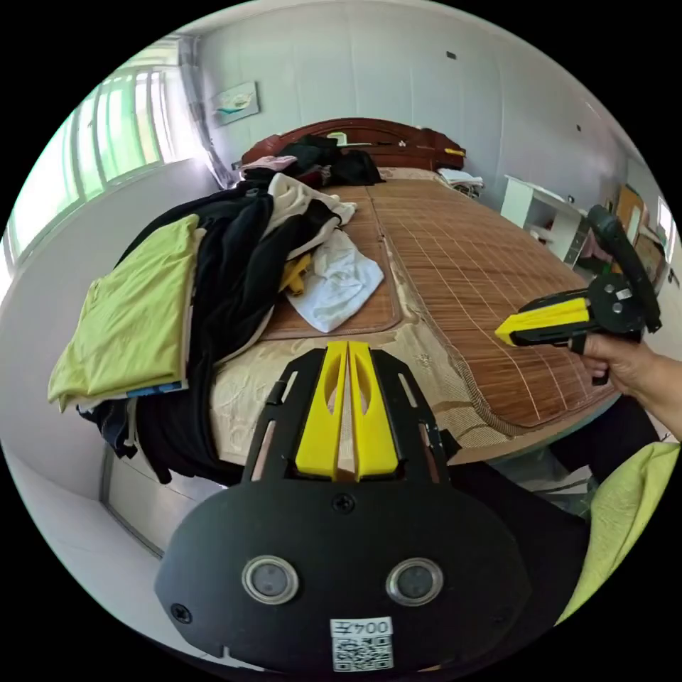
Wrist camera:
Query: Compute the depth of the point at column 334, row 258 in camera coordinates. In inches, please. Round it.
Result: That's 16 in.
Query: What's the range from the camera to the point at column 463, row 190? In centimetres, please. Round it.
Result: It's roughly 130 cm from the lens.
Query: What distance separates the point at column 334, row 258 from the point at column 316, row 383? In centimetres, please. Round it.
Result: About 38 cm.
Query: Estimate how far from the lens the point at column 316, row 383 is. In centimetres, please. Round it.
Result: Roughly 9 cm from the viewpoint.
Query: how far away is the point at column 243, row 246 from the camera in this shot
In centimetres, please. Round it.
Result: Around 32 cm.
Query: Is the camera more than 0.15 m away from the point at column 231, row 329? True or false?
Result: true
